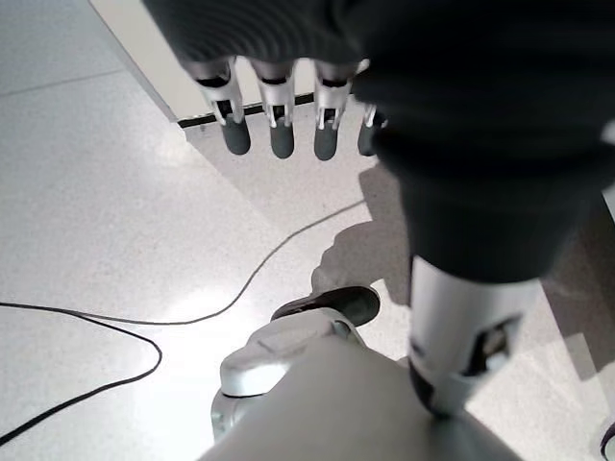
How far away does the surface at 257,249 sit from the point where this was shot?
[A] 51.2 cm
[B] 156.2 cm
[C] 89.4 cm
[A]

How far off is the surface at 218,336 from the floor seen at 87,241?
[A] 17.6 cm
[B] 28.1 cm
[B]

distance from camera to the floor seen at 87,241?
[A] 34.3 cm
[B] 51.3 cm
[B]

